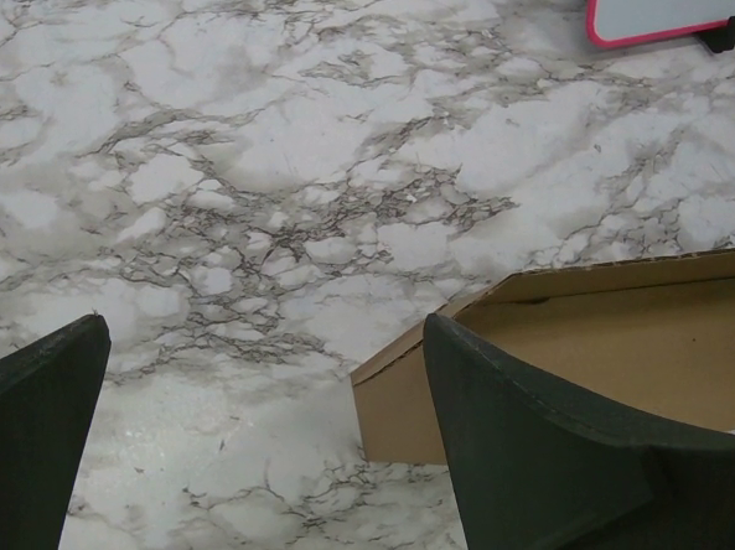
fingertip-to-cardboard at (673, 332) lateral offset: Right: 16.4 centimeters.
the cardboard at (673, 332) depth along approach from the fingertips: 3.4 centimeters.
